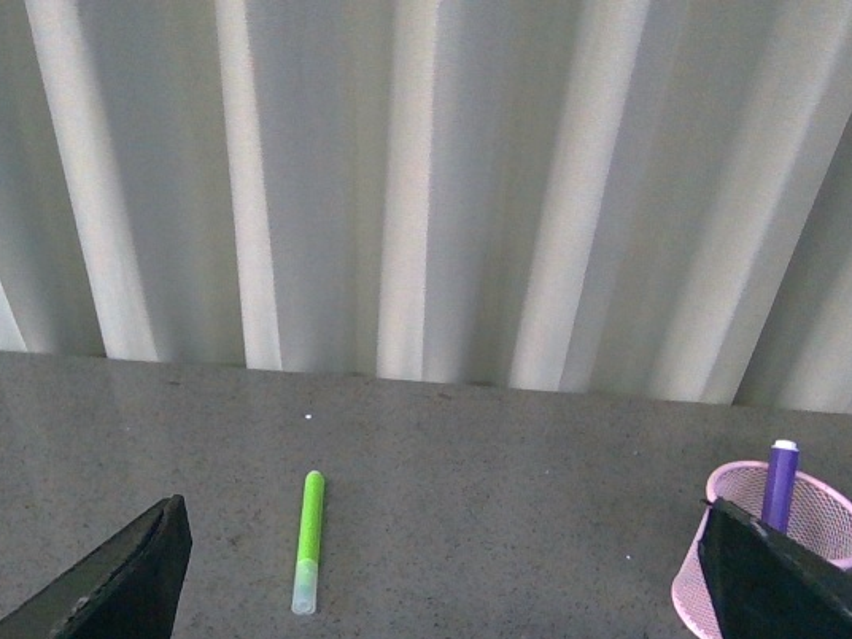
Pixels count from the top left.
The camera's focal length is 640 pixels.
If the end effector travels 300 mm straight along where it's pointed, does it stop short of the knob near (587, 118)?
I can't answer that: there isn't a knob in the photo.
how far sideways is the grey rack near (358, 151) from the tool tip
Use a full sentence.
I can't see the grey rack here.
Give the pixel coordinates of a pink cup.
(766, 552)
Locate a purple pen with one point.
(782, 480)
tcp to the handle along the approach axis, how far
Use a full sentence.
This image doesn't seem to have a handle in it.
